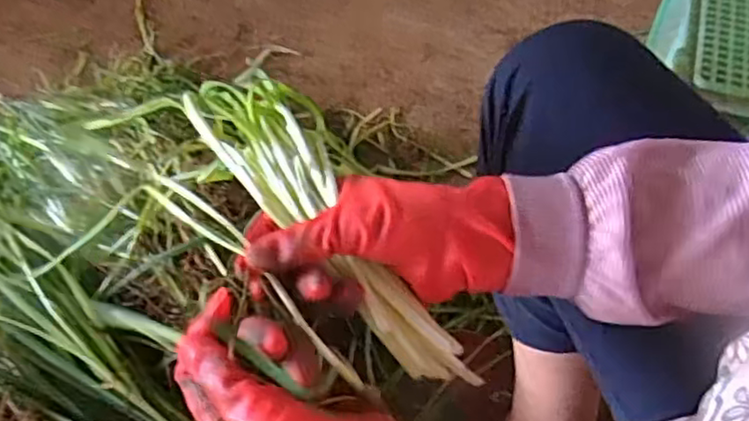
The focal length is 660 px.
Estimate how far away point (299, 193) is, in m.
0.358
